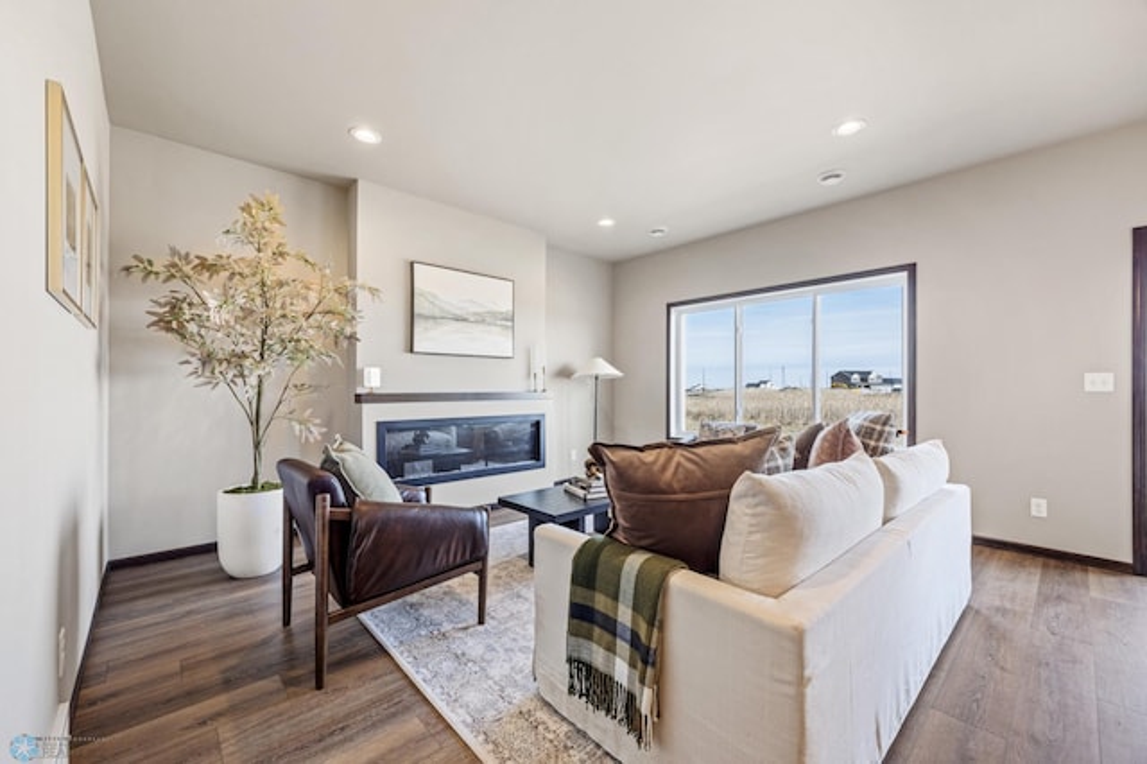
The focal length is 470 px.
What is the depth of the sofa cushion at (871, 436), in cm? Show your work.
Endpoints: (850, 428), (899, 428)
Physical span ≈ 27.2 cm
Span in pixels = 899 − 850 = 49 px
Depth = focal length × physical span ÷ span in pixels = 470 × 27.2 ÷ 49 = 260.9 cm
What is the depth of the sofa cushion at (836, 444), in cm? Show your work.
Endpoints: (807, 462), (862, 444)
Physical span ≈ 26.6 cm
Span in pixels = √((862 − 807)² + (462 − 444)²) = 58 px
Depth = focal length × physical span ÷ span in pixels = 470 × 26.6 ÷ 58 = 215.6 cm
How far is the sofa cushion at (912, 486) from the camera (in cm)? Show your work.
Endpoints: (883, 488), (950, 467)
Physical span ≈ 27.6 cm
Span in pixels = √((950 − 883)² + (488 − 467)²) = 70 px
Depth = focal length × physical span ÷ span in pixels = 470 × 27.6 ÷ 70 = 185.3 cm
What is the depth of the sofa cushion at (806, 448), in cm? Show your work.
Endpoints: (814, 423), (794, 470)
Physical span ≈ 27.0 cm
Span in pixels = √((814 − 794)² + (470 − 423)²) = 51 px
Depth = focal length × physical span ÷ span in pixels = 470 × 27.0 ÷ 51 = 248.8 cm
